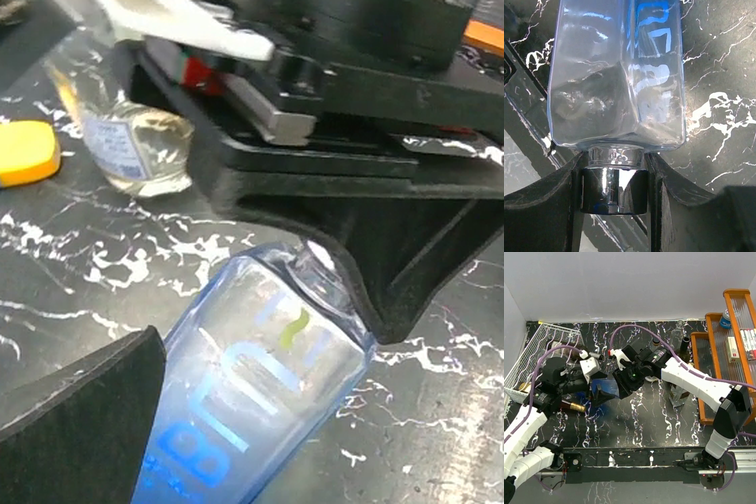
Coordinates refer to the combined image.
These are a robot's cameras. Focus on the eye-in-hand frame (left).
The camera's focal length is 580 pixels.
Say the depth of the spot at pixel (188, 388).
approx. 0.20 metres
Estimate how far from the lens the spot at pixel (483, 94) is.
approx. 0.14 metres
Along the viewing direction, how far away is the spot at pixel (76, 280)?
approx. 0.43 metres
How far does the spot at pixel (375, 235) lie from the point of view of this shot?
approx. 0.16 metres
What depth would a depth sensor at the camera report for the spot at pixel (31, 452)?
approx. 0.09 metres
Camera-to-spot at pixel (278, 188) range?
approx. 0.12 metres
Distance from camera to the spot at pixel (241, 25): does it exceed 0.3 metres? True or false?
false
